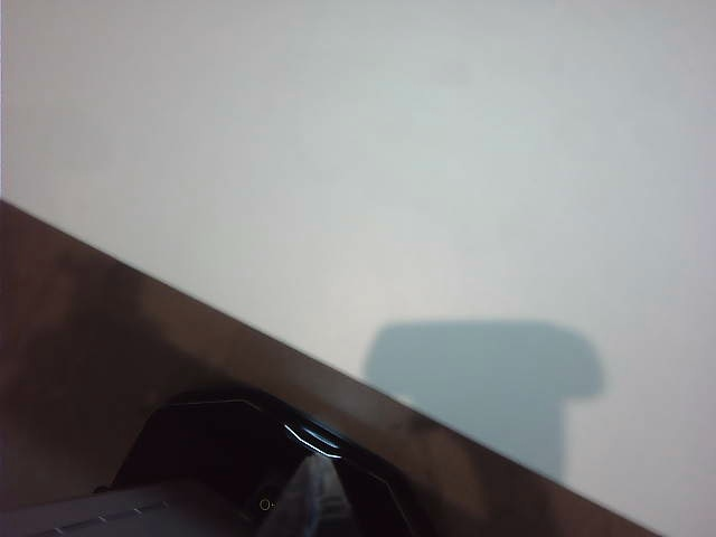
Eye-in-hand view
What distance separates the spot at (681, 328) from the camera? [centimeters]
19cm, roughly.

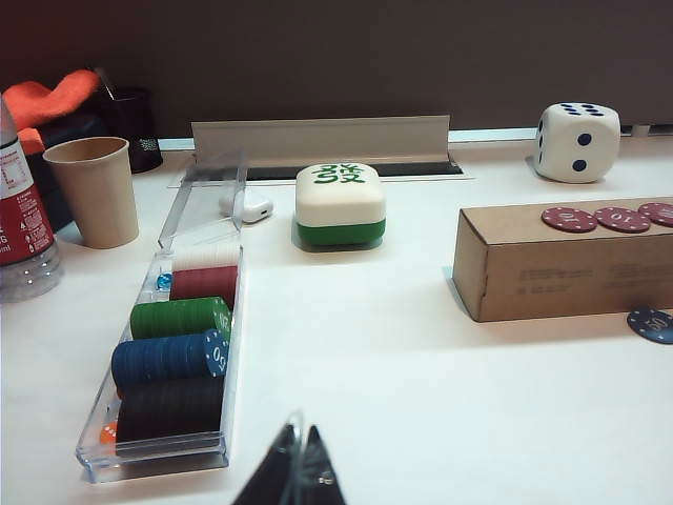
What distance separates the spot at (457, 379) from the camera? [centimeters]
32cm, roughly.

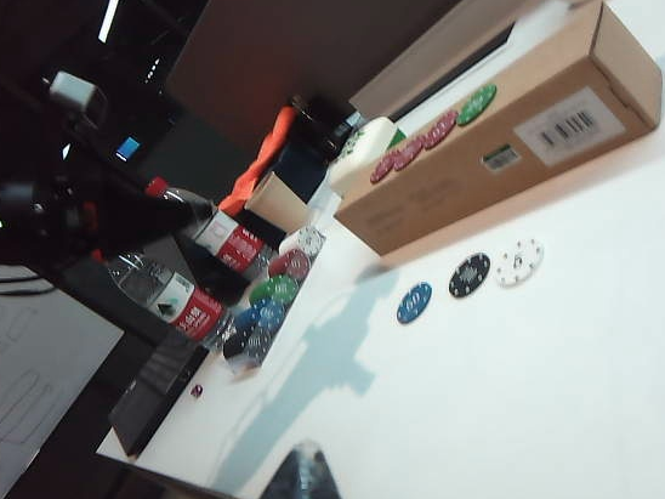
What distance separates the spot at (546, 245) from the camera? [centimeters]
35cm, roughly.

